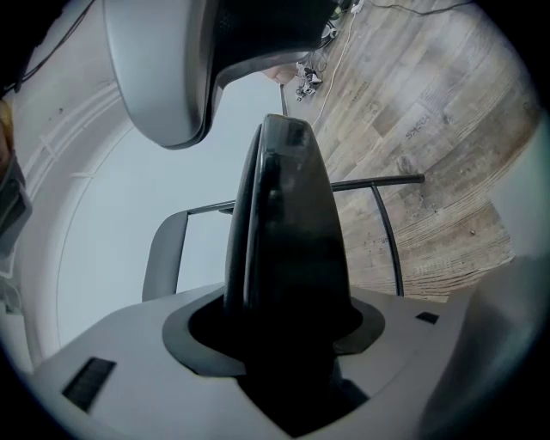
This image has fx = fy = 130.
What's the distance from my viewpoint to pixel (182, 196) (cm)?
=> 79.3
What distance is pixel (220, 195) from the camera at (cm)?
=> 87.9
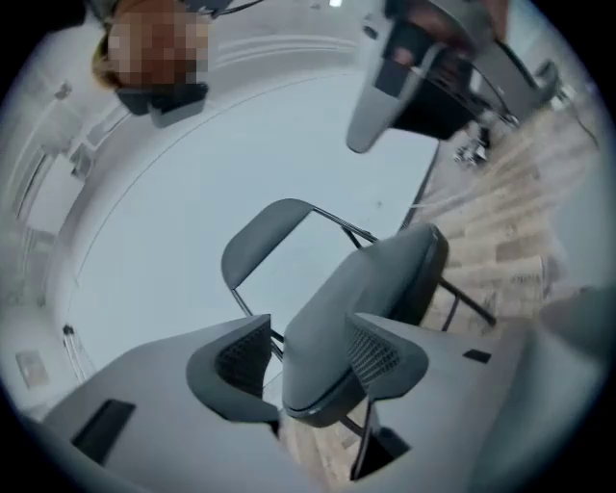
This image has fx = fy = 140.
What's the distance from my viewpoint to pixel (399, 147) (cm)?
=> 131.9
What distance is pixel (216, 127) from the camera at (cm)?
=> 98.9
